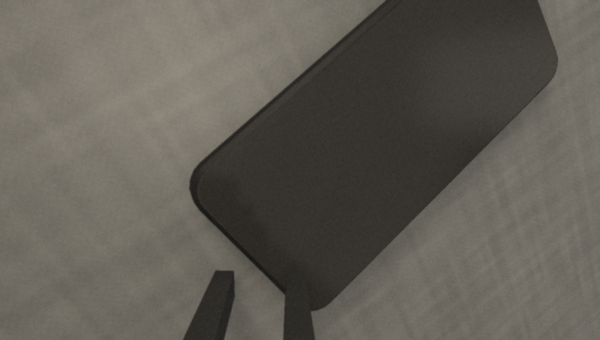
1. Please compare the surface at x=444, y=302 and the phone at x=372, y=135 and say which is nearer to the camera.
the phone at x=372, y=135
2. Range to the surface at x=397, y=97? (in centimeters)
about 12.8 cm
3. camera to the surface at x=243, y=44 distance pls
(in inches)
about 4.5 in
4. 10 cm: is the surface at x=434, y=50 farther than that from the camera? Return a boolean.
true
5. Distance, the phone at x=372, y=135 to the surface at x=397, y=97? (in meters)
about 0.015 m
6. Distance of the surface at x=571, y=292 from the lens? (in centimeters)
about 20.5 cm
